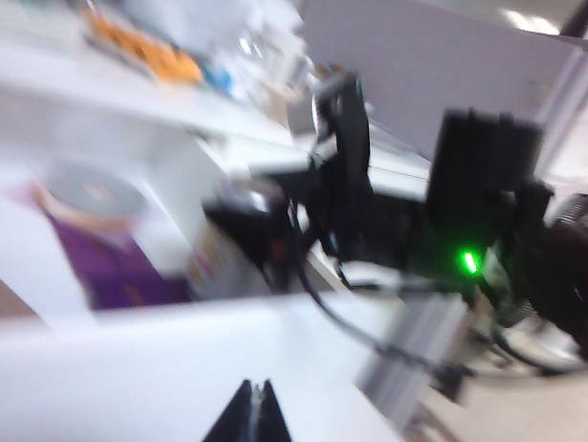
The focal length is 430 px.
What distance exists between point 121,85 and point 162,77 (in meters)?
0.092

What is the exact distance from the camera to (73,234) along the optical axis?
47.5cm

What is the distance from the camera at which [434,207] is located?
28.6 cm

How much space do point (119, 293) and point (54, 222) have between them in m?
0.130

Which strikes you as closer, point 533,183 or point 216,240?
point 533,183

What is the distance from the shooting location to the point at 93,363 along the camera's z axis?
0.687 ft

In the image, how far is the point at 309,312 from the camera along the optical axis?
0.303 meters

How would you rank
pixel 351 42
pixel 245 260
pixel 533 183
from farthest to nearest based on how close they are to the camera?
pixel 351 42 > pixel 245 260 > pixel 533 183

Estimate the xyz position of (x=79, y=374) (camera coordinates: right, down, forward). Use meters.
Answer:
(-0.101, 0.072, 0.207)

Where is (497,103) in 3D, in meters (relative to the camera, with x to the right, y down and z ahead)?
(0.427, -0.246, 0.909)

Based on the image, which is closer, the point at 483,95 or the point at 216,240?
the point at 216,240

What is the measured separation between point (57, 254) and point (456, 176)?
38.4cm

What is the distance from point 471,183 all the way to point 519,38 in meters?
0.801

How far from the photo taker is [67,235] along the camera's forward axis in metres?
0.470

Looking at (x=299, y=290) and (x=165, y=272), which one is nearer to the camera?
(x=299, y=290)

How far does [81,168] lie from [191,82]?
0.191 m

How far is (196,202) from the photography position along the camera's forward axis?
0.556 metres

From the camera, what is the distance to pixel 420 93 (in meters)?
1.055

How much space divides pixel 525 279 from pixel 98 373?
0.805 ft

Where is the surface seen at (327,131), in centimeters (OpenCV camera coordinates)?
(2.2, -5.8, 27.9)

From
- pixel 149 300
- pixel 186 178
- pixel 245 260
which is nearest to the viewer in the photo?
pixel 245 260

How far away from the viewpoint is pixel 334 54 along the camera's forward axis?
49.72 inches

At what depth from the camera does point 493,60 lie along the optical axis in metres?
0.926
